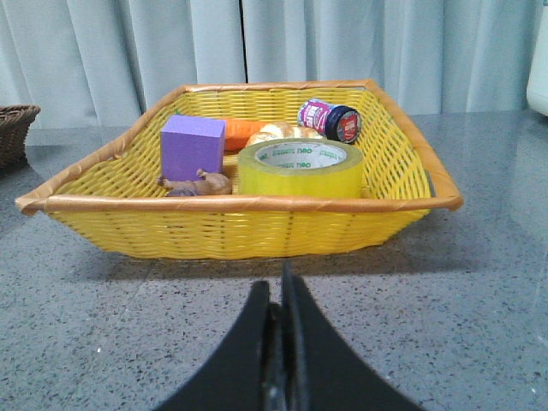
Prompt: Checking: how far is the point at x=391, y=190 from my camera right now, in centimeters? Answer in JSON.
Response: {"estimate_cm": 35.9}

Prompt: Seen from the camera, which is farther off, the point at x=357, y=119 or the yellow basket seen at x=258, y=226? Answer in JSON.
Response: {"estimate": "point at x=357, y=119"}

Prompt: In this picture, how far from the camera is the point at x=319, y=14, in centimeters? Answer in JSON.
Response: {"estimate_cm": 68.6}

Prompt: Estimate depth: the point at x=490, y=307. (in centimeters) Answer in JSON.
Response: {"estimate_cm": 25.7}

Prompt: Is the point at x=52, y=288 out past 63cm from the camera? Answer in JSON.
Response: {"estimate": false}

